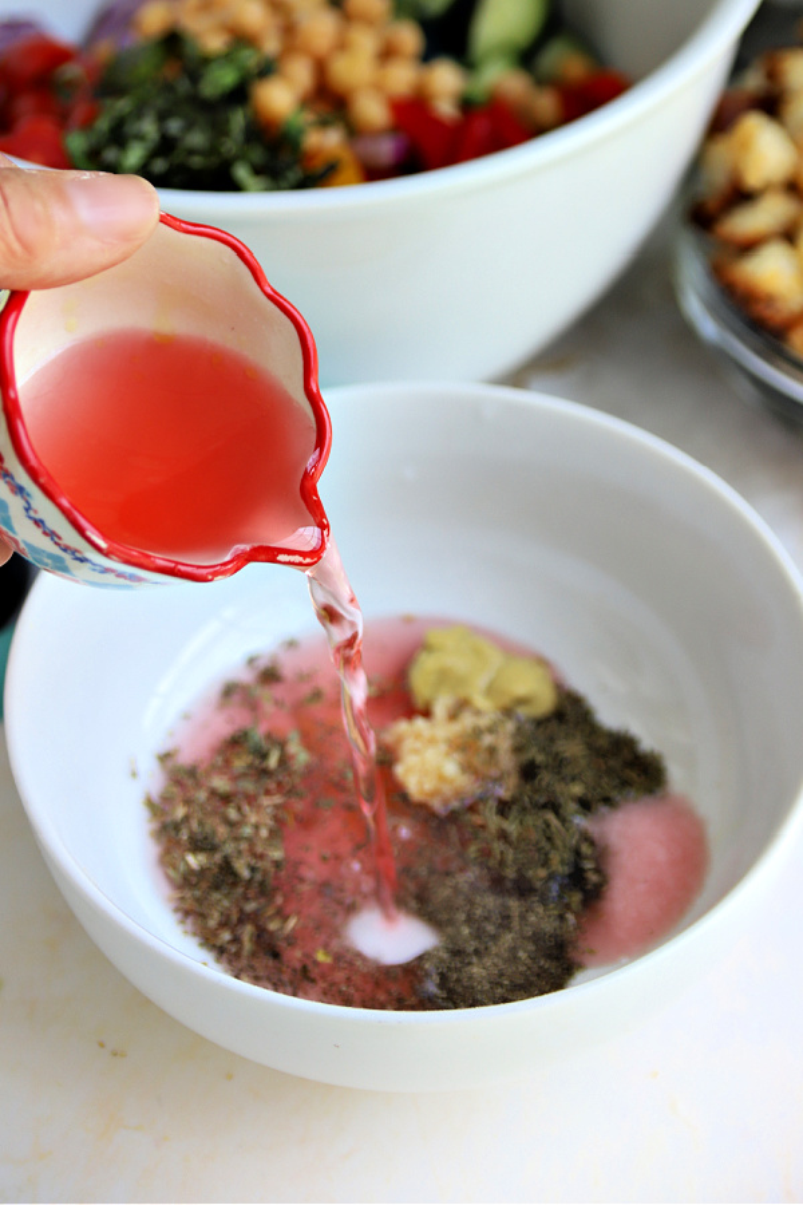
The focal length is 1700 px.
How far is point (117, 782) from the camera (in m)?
0.403
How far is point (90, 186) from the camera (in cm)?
31.3
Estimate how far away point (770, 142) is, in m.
0.468
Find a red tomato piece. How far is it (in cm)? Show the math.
Position in the image: (592, 93)
Endpoints: (564, 106), (625, 76)
Apparent span = sqrt((625 - 564)**2 + (106 - 76)**2) = 68 px
Actual span ~ 1.9 cm
Depth = focal length * actual span / apparent span = 1700 * 1.9 / 68 = 47.5 cm
